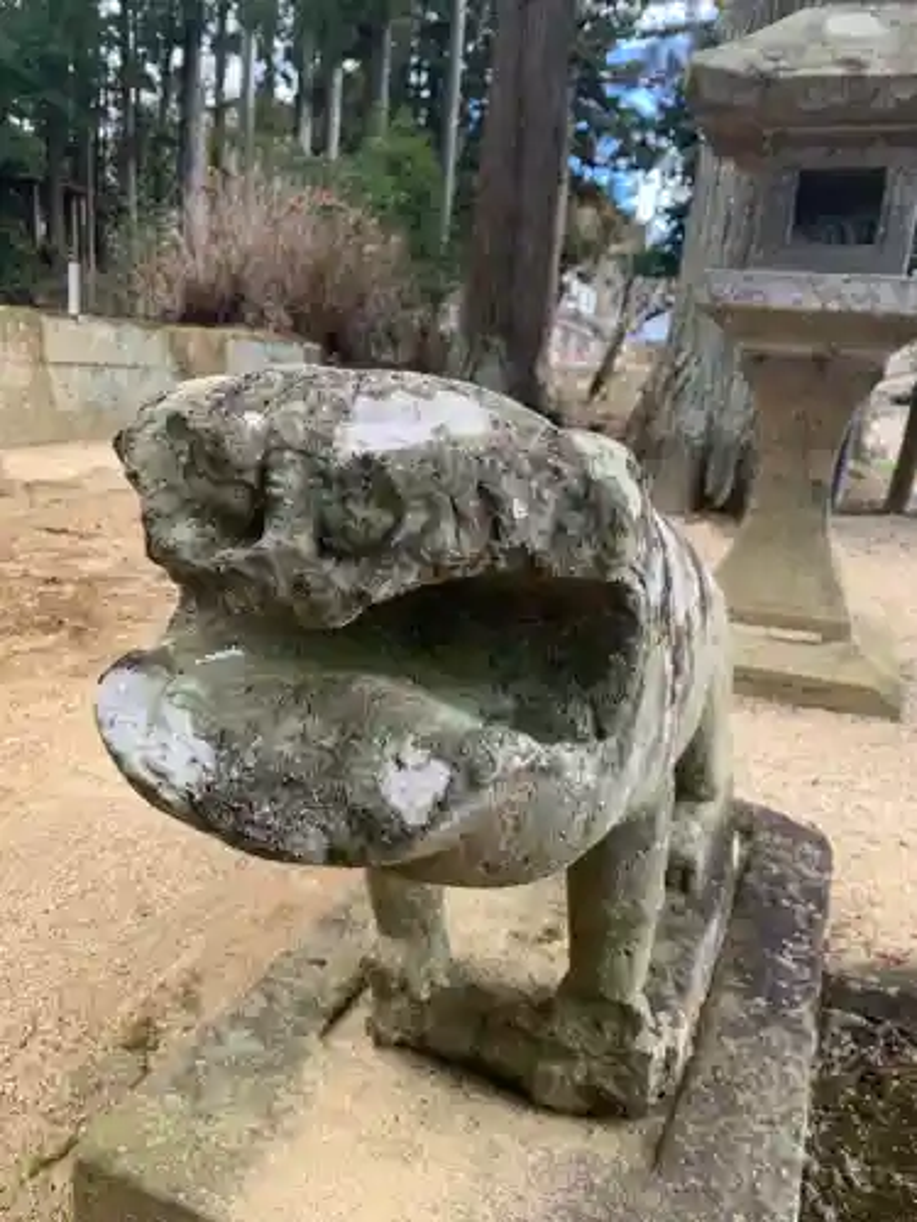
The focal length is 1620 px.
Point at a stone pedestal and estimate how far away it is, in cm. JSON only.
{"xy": [800, 548], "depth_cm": 448.1}
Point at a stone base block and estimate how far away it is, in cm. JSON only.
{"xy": [822, 670], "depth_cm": 422.3}
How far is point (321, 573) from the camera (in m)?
1.792
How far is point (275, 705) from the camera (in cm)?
187.4
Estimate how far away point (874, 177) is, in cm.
411.4
